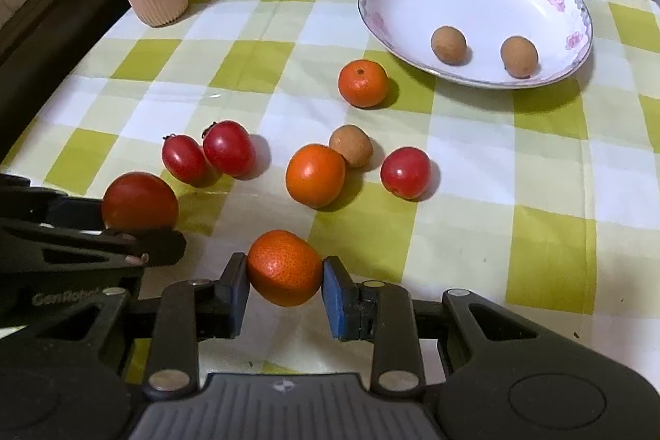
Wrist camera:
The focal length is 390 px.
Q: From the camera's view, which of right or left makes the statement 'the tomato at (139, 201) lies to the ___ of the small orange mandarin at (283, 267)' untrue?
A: Right.
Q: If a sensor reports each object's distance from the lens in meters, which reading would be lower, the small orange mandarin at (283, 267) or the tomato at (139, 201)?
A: The small orange mandarin.
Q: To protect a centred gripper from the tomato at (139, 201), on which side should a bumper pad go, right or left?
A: Left.
